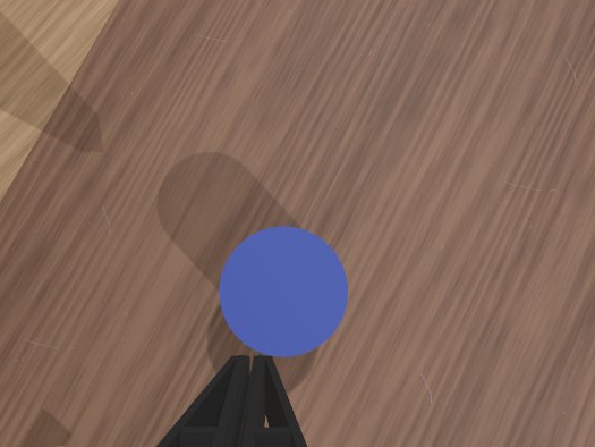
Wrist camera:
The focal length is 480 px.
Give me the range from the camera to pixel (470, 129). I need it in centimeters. 22.1
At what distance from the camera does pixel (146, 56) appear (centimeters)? 22.5
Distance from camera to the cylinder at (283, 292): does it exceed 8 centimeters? yes
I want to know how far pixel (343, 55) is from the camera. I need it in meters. 0.225
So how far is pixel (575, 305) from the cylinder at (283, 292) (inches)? 5.3
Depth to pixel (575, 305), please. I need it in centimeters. 21.3
